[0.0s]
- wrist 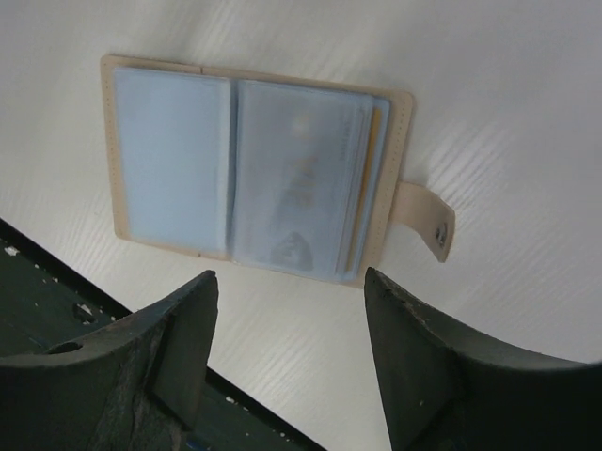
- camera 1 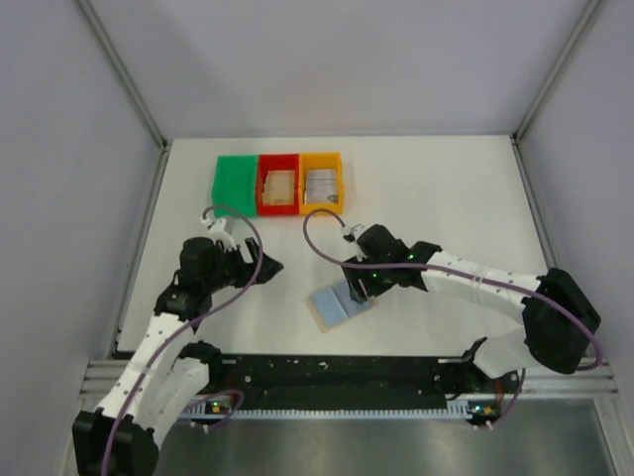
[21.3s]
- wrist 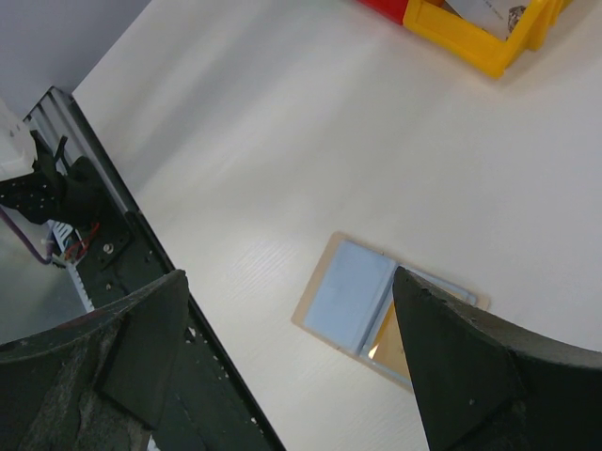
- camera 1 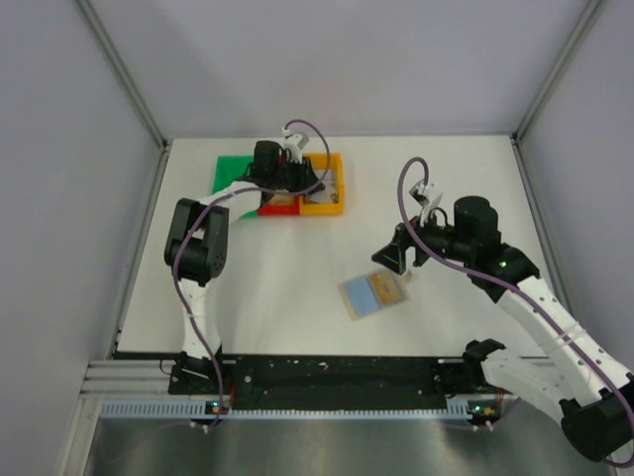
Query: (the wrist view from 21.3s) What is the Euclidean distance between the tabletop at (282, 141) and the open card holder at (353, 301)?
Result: 20.9 cm.
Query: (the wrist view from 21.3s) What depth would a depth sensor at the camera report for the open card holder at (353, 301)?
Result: 35.5 cm.
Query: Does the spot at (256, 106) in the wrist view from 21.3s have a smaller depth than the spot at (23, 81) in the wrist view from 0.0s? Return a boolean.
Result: False
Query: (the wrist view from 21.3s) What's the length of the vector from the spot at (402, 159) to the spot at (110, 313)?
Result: 33.6 cm.
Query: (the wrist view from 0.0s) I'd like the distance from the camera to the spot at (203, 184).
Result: 20.4 cm.
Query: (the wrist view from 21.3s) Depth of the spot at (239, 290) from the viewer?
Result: 41.7 cm.
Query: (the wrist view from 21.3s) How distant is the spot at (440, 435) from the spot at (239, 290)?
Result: 33.4 cm.
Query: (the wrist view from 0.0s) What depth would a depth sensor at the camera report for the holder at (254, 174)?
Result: 19.3 cm.
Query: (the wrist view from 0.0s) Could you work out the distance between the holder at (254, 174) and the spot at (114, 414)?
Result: 14.4 cm.
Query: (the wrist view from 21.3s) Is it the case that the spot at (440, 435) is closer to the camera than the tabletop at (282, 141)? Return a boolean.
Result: True
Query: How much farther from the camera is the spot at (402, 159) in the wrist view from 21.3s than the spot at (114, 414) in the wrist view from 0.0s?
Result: 31.6 cm.
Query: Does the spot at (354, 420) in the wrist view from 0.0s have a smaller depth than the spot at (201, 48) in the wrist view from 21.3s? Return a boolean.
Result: True
